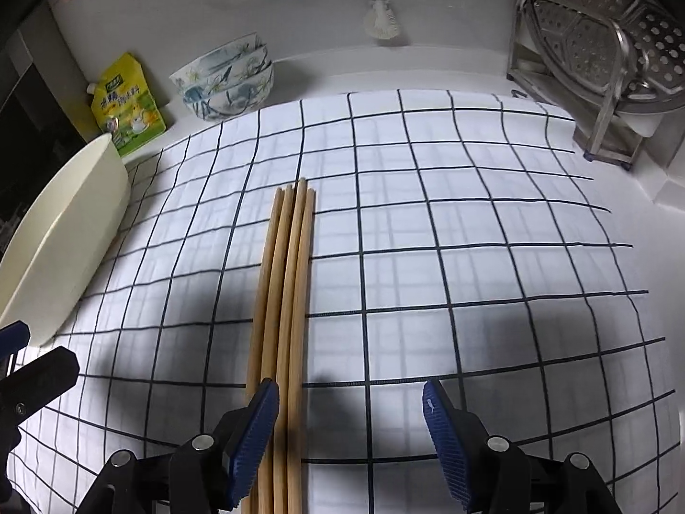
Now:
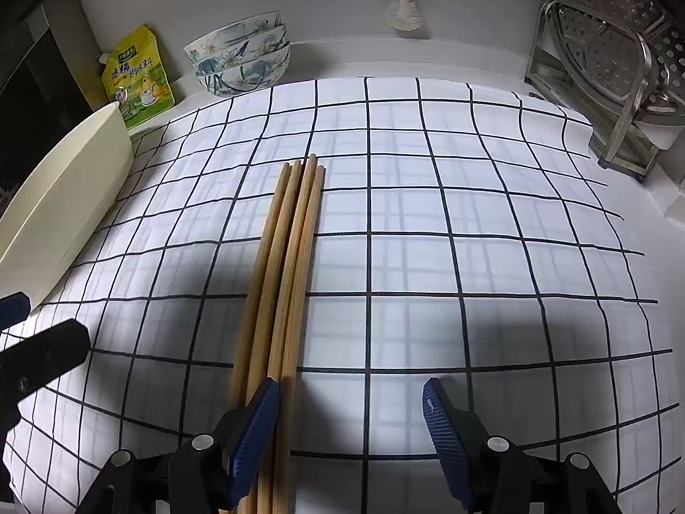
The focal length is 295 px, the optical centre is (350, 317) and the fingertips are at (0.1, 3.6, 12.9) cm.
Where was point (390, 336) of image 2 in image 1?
[386, 349]
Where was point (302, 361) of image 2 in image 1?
[306, 378]
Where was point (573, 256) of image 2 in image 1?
[559, 256]
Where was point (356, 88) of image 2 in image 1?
[340, 106]
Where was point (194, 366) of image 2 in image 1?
[209, 388]
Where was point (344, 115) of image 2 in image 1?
[331, 133]
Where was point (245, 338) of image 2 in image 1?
[254, 360]
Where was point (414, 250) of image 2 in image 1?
[404, 265]
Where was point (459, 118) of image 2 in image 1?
[442, 126]
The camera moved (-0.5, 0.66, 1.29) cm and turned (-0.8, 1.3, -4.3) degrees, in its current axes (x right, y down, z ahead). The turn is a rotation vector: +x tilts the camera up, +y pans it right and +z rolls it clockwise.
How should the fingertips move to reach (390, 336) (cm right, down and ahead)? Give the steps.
In image 1: (386, 349)
Lens distortion: small
Without the rotation = (386, 349) rotated by (0.8, -1.3, 4.3) degrees = (377, 347)
Disparity in x = 377 - 390 = -13 px
Pixels from centre = 377 - 350 = 27 px
Depth = (focal length · move right - pixels from centre · move ahead) / disparity = (295 · (-0.5) - 27 · 1.29) / (-13) = (-147.5 - 34.83) / (-13) = -182.33 / (-13) = 14.0 cm
Right of the camera = (x - centre x) · depth / focal length = (390 - 350) · 14.0 / 295 = 1.9 cm
Down from the camera = (y - centre y) · depth / focal length = (336 - 317) · 14.0 / 295 = 0.9 cm
From the fingertips = (right, down, depth) - fingertips = (1.9, 0.9, 14.0) - (0.1, 3.6, 12.9) = (1.8, -2.7, 1.1) cm
Between the fingers? no
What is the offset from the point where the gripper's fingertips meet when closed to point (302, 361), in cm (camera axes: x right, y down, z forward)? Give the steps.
In image 1: (306, 378)
Lens distortion: small
Without the rotation = (306, 378) rotated by (0.8, -1.3, 4.3) degrees = (295, 370)
Disparity in y = 370 - 361 = 9 px, too small to triangulate
Estimated depth ≈ 13.6 cm
Right of the camera = (x - centre x) · depth / focal length = (302 - 350) · 13.6 / 295 = -2.2 cm
Down from the camera = (y - centre y) · depth / focal length = (361 - 317) · 13.6 / 295 = 2.0 cm
From the fingertips = (right, down, depth) - fingertips = (-2.2, 2.0, 13.6) - (0.1, 3.6, 12.9) = (-2.3, -1.6, 0.7) cm
Between the fingers? maybe
